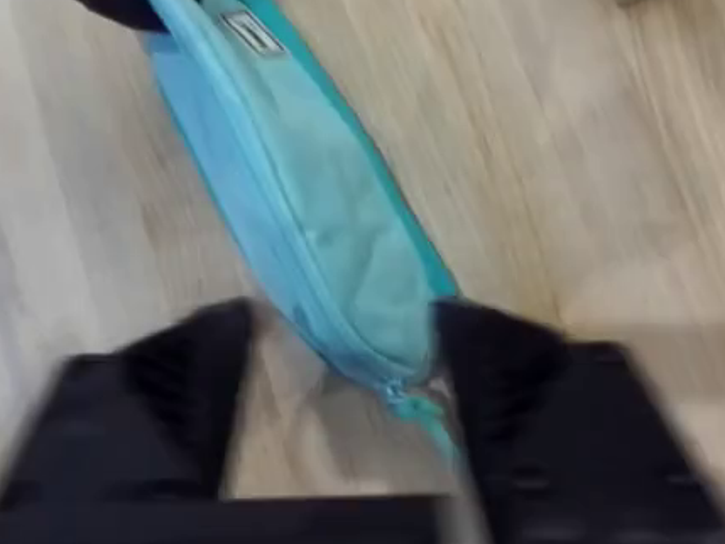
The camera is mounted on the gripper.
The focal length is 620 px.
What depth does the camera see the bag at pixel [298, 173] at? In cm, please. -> 24.8
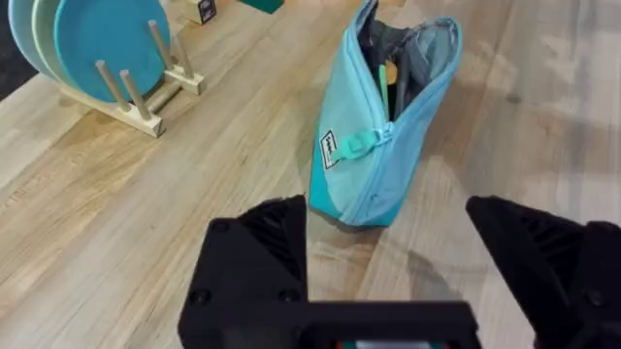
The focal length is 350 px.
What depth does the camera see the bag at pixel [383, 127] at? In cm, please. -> 24.7
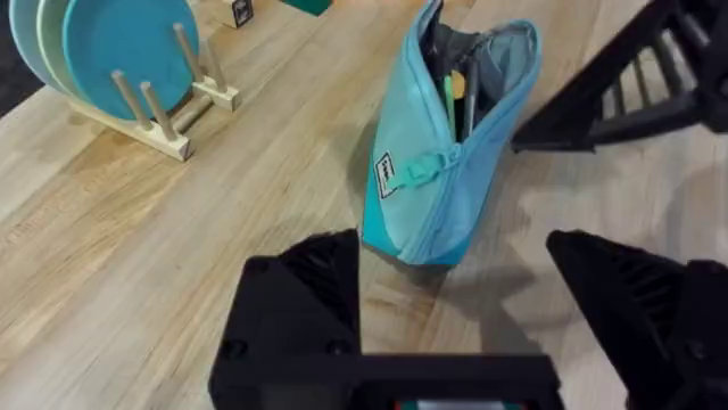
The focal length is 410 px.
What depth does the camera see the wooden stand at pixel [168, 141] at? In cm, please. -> 33.9
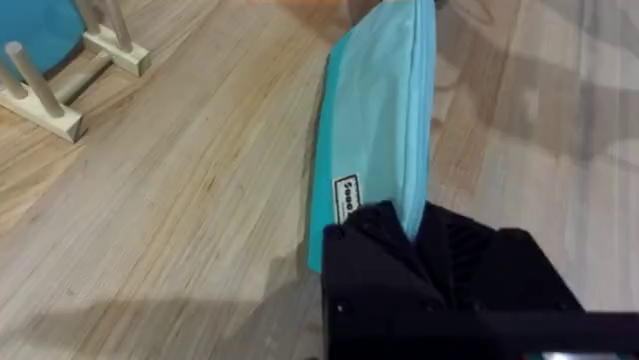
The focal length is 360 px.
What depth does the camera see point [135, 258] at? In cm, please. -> 22.3
